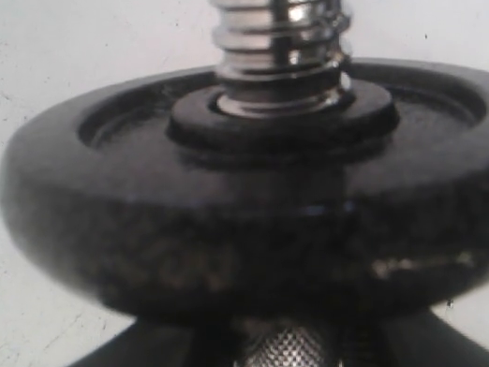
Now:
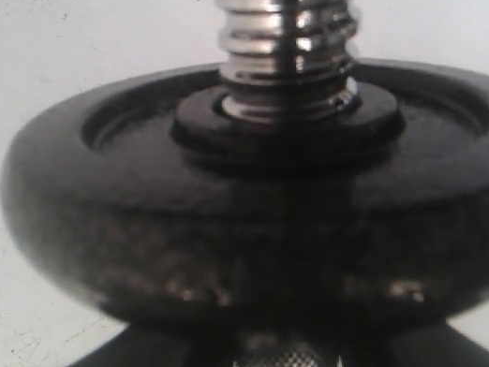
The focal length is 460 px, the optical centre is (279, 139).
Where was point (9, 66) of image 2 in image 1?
out of view
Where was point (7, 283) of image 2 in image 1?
out of view
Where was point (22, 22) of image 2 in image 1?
out of view
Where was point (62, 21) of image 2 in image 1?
out of view
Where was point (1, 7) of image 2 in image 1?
out of view
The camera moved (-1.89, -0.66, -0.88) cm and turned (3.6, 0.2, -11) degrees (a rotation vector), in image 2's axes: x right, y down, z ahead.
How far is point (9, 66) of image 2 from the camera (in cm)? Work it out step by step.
Same point in image 1: out of view, so can't triangulate
Depth by eye: about 15.2 cm
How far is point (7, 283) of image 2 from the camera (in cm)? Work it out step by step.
Same point in image 1: out of view, so can't triangulate
Depth by eye: about 15.8 cm
